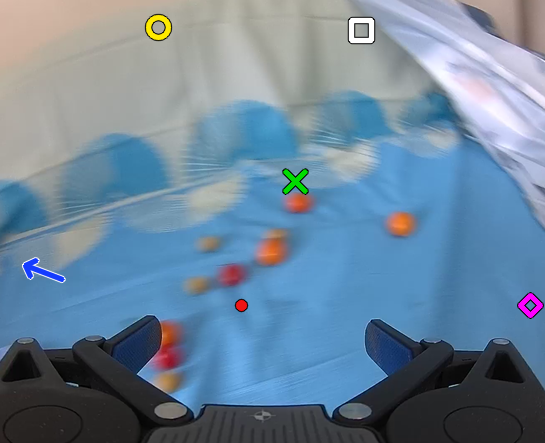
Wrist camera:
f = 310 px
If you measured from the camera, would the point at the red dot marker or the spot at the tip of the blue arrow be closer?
point at the red dot marker
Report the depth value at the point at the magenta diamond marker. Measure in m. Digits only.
0.290
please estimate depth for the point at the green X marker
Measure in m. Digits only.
0.598
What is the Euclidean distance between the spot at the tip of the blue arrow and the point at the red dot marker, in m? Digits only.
0.466
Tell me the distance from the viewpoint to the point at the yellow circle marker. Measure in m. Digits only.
0.525
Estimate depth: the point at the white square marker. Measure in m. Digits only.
0.659
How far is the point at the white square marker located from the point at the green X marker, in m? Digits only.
0.447
